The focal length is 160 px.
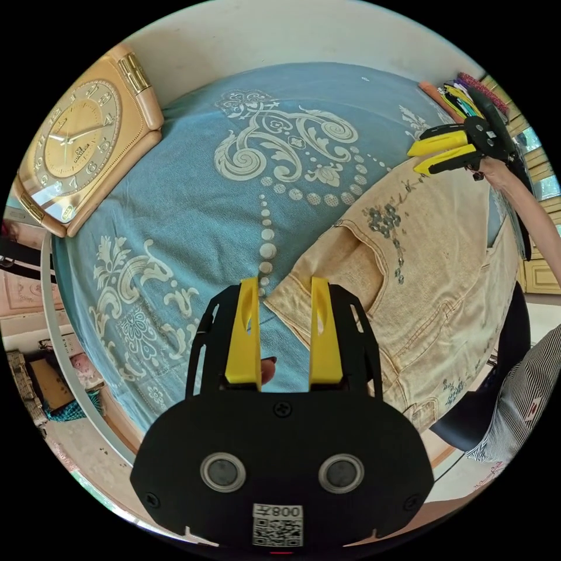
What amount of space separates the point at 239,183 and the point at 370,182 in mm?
177

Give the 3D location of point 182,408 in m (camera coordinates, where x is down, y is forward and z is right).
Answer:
(0.045, 0.044, -0.037)

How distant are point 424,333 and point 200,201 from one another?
350 millimetres

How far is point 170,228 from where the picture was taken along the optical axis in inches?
7.06

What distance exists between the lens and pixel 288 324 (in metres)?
0.177

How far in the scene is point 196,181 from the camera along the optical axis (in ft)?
0.585

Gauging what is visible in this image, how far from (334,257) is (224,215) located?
0.448 ft

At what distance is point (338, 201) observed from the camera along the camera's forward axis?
0.183 meters

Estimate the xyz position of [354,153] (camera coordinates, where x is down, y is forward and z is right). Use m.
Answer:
(-0.193, 0.181, 0.104)

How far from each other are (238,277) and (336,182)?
0.569 feet

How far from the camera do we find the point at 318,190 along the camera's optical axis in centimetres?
18.3

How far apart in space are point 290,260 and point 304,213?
60 millimetres

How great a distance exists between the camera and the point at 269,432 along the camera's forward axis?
40 millimetres

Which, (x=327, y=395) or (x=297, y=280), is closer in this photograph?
(x=327, y=395)

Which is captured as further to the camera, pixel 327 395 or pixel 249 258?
pixel 249 258

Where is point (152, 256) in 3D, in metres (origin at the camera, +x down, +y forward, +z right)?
(-0.041, 0.180, -0.176)

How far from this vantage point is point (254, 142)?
178mm

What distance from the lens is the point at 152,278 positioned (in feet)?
0.593

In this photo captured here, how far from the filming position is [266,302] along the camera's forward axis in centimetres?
16.4

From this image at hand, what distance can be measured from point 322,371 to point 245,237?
162 millimetres

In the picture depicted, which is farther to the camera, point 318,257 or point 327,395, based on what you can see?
point 318,257
